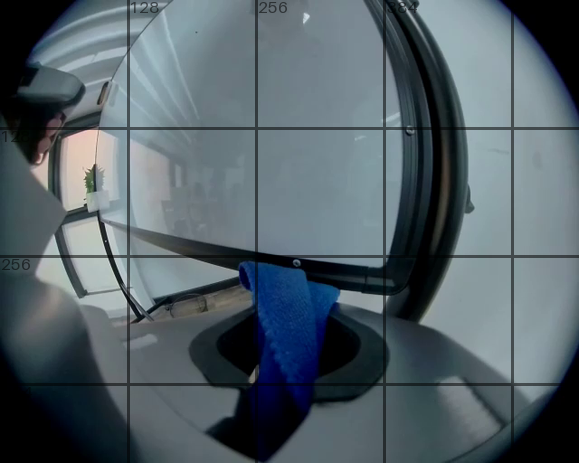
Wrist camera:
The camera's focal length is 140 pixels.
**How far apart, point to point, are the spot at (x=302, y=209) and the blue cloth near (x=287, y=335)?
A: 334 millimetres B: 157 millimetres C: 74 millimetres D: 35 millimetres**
C

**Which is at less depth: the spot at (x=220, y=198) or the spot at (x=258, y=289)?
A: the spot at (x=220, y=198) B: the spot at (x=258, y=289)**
B

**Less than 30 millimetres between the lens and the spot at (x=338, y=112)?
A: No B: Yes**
A

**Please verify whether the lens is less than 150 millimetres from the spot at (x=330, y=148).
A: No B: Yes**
B

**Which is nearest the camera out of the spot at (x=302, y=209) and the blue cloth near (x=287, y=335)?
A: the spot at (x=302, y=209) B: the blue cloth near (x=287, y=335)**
B

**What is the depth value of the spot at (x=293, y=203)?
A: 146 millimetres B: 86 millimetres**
B

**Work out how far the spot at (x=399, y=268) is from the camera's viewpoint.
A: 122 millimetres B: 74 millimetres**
B

